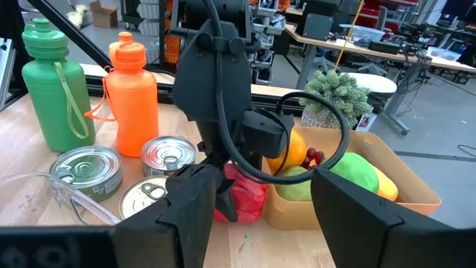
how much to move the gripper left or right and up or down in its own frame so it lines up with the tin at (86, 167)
Left 223 mm / down 103 mm
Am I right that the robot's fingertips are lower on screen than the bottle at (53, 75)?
Yes
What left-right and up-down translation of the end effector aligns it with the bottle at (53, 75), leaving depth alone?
Left 261 mm / up 18 mm
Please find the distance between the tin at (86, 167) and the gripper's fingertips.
317 mm
